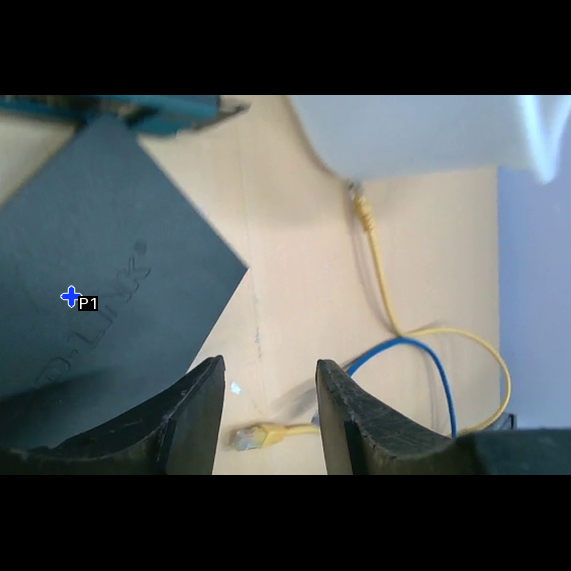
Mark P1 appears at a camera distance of 0.150 metres.
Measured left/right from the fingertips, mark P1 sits 0.076 metres to the left.
